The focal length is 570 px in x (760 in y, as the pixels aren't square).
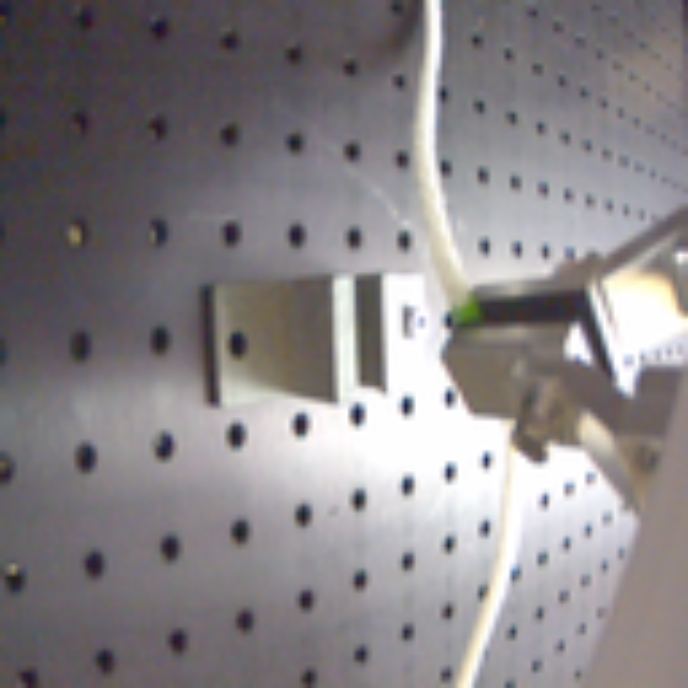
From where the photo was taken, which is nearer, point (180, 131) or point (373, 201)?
point (180, 131)

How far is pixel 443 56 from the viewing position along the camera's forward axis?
0.755ft

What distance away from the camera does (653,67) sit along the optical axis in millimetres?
362

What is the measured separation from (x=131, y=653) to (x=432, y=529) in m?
0.13

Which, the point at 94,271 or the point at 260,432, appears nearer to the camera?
the point at 94,271

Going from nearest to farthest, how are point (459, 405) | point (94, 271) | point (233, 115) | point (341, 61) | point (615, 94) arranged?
1. point (94, 271)
2. point (233, 115)
3. point (341, 61)
4. point (459, 405)
5. point (615, 94)

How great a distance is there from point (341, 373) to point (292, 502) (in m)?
0.05

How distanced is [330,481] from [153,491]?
0.07 m

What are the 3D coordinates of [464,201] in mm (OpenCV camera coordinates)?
(50, -48, 239)

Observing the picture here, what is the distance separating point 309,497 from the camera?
0.20 meters

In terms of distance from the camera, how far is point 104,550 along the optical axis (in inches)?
6.07

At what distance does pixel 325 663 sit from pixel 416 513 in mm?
59

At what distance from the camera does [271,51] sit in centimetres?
18.2

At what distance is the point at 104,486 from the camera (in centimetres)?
15.4

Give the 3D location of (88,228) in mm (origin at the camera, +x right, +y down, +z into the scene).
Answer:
(-75, -26, 150)

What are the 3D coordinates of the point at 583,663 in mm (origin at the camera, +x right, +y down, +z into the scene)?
(151, 154, 323)

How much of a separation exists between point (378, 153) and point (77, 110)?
0.11 m

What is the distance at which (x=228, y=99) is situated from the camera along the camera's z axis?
17.4cm

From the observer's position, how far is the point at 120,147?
0.15 metres

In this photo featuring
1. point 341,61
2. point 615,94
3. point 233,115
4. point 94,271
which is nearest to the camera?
point 94,271

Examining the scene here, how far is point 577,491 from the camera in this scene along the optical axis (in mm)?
305

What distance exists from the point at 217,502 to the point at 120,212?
0.07 meters

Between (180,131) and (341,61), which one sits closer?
(180,131)
